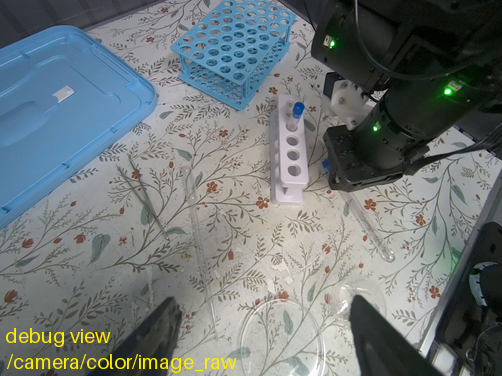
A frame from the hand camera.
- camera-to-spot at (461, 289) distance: 26 cm.
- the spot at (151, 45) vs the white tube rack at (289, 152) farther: The spot at (151, 45).
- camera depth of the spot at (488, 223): 30 cm.
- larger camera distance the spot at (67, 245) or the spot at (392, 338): The spot at (67, 245).
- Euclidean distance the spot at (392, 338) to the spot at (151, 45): 52 cm.
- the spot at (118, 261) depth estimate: 26 cm.
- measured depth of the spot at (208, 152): 33 cm.
